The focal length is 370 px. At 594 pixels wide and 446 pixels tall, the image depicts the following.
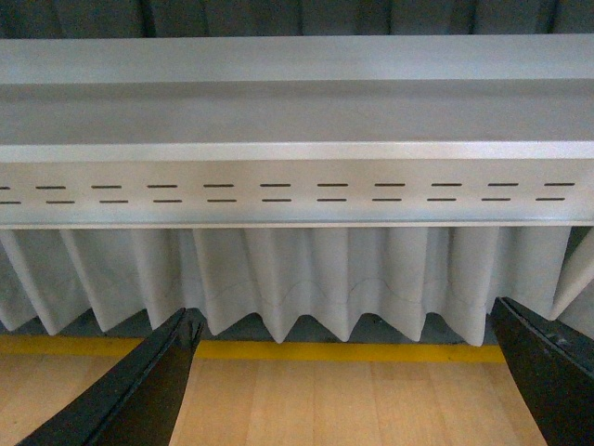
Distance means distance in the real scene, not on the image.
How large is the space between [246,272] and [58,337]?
1.526ft

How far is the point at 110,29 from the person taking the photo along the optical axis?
19.93 inches

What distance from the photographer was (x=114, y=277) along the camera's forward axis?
2.428ft

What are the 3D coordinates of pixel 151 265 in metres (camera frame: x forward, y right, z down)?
(0.691, -0.273, 0.071)

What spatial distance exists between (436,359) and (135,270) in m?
0.65

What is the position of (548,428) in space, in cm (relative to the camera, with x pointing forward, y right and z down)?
(8.2, 5.6, 4.5)

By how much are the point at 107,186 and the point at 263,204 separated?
10.07 inches

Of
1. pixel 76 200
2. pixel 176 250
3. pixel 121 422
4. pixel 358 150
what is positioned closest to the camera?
pixel 121 422

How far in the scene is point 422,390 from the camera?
712 mm

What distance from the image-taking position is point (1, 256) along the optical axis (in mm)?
743

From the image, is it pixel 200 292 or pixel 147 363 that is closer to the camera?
pixel 147 363

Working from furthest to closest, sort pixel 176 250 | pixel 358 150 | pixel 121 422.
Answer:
pixel 176 250
pixel 358 150
pixel 121 422

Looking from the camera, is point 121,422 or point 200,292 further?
point 200,292

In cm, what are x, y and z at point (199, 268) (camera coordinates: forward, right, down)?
(74.4, -19.8, 8.4)

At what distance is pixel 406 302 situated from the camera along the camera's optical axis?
2.285 feet

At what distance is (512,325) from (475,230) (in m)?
0.67

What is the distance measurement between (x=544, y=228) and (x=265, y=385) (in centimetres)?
61.2

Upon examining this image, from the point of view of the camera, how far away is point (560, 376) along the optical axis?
0.08m

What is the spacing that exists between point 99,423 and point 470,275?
701 millimetres

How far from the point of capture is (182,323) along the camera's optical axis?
8.8 cm

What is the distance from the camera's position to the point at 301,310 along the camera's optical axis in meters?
0.76

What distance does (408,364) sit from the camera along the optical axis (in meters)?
0.75
